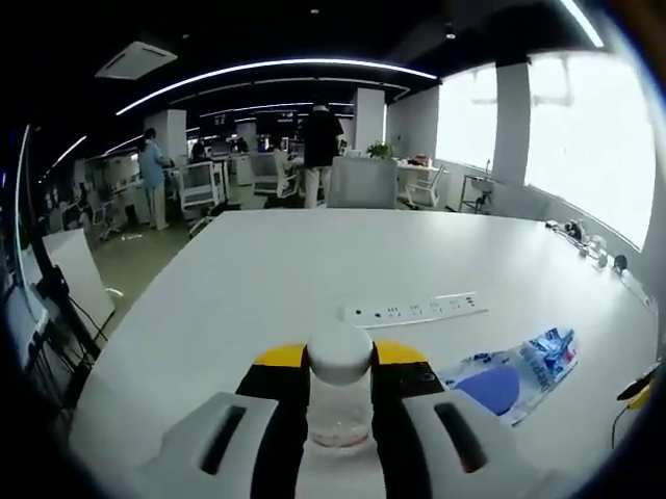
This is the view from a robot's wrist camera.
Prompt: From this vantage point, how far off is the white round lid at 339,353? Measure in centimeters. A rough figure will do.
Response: 9 centimeters

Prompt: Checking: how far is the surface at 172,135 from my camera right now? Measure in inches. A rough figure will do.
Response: 128 inches

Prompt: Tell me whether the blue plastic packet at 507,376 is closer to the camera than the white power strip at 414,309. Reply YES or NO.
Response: YES

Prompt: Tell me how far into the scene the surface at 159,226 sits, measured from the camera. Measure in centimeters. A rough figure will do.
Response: 254 centimeters

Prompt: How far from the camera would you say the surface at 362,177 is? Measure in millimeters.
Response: 1437 millimeters

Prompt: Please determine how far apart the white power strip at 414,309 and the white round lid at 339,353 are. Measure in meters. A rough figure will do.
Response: 0.31 meters

